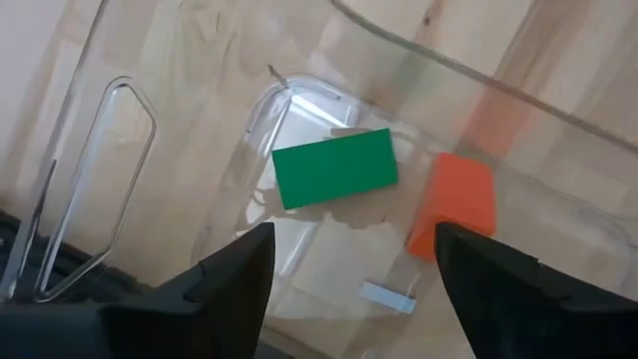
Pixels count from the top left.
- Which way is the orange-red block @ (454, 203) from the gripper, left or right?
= right
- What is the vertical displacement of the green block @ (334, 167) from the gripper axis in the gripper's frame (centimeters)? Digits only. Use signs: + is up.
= +0.6
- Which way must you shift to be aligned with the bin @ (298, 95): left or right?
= left
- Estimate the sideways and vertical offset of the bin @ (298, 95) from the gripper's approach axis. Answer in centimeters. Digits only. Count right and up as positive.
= [-2.4, +3.9]
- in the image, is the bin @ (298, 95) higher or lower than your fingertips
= higher
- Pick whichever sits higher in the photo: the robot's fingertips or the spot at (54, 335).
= the robot's fingertips
